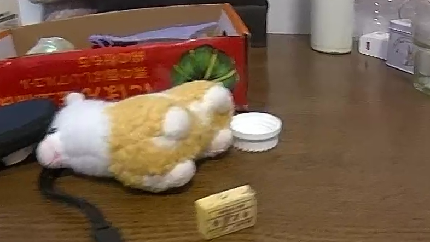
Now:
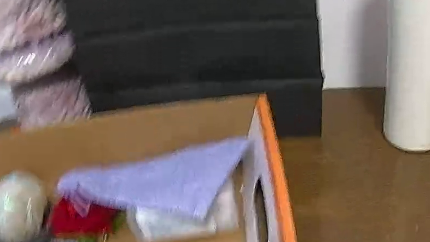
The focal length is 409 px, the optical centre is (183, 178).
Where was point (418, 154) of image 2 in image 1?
[334, 56]
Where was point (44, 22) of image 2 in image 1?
out of view
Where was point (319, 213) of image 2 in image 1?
[262, 67]
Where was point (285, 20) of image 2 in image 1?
out of view
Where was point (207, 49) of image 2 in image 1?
out of view
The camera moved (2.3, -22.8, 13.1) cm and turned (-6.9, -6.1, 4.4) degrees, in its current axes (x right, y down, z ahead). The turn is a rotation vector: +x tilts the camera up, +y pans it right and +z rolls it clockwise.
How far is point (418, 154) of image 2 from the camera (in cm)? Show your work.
Same point in image 1: (334, 56)
Lens distortion: too large to triangulate
Depth: about 34.6 cm
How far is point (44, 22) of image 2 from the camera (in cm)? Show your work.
Same point in image 1: out of view, so can't triangulate
Depth: about 40.3 cm
